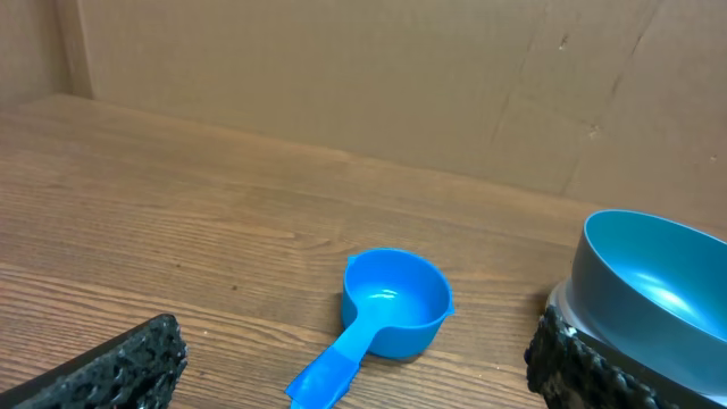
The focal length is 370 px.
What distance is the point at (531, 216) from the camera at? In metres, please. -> 0.536 metres.
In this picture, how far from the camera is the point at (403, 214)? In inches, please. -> 18.8 inches.
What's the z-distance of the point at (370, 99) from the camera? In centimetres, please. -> 58.0 centimetres.
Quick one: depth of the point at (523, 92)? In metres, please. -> 0.556 metres.
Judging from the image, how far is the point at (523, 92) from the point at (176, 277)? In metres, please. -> 0.522 metres.
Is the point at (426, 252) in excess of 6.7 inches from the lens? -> Yep.
